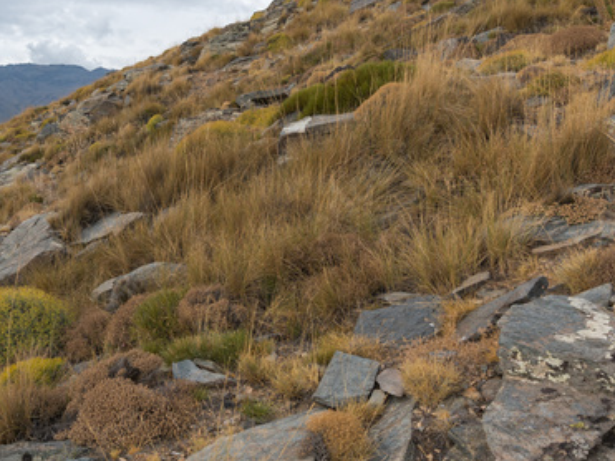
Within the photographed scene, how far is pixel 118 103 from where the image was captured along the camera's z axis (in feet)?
60.9

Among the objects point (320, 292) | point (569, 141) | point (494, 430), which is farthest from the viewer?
point (569, 141)

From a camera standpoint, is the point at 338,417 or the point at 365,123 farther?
the point at 365,123

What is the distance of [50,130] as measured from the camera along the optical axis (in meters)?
19.3

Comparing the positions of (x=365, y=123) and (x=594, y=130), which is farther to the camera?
(x=365, y=123)

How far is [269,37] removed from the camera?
2059cm

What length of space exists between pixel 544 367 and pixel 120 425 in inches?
97.3

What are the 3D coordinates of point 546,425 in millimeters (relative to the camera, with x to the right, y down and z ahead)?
(1032, 869, 3033)

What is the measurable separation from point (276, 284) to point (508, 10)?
9.06 meters

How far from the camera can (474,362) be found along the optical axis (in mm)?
3733

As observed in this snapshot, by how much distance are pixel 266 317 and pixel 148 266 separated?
179 cm

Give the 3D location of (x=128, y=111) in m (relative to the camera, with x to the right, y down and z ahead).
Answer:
(-5.25, -3.42, 16.54)

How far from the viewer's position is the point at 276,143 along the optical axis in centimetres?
836

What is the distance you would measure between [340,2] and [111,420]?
20766 mm

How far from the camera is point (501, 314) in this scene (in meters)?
4.02

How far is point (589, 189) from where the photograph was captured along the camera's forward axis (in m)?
5.63

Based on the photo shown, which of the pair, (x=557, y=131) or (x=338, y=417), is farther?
(x=557, y=131)

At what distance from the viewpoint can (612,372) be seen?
124 inches

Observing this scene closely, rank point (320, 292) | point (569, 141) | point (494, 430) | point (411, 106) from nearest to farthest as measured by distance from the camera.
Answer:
1. point (494, 430)
2. point (320, 292)
3. point (569, 141)
4. point (411, 106)

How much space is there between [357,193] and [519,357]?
10.5ft

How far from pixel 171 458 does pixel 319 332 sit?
4.91 feet

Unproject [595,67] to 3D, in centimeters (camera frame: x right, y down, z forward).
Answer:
(342, -205, 804)

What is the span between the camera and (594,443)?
295 cm
